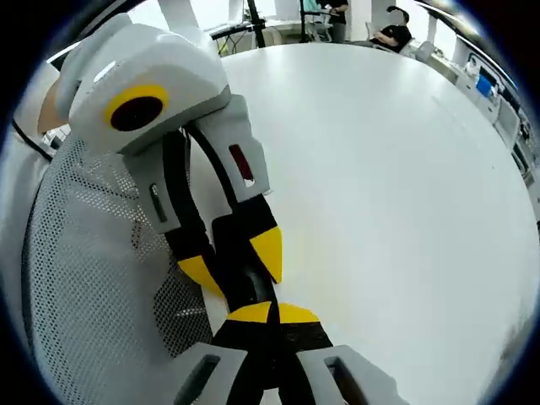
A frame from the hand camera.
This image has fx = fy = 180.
- Depth of the remote at (245, 286) minus depth of the spot at pixel (272, 310)? (in cm)
- Around 3.2 cm
- For the spot at pixel (344, 156) and the spot at pixel (371, 213), which is farther from the camera?
- The spot at pixel (344, 156)
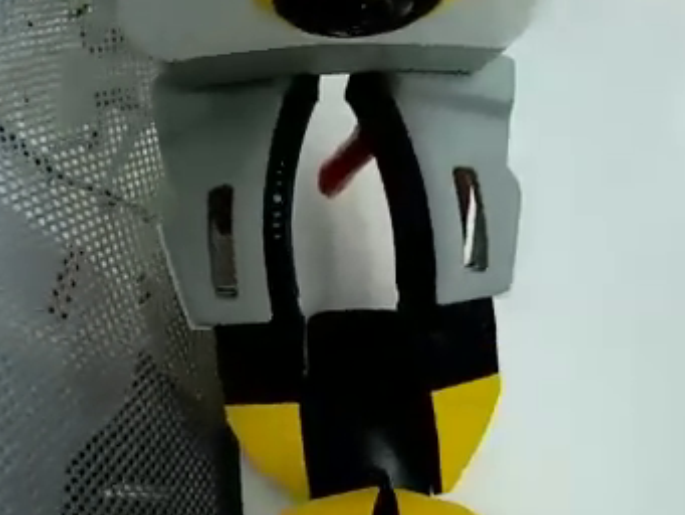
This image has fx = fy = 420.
- Depth of the spot at pixel (531, 214) minus depth of the spot at pixel (569, 477)? (in cm)
- Around 6.0 cm
- For the spot at pixel (501, 355) and the spot at pixel (205, 306), which is farther from the camera?
- The spot at pixel (501, 355)
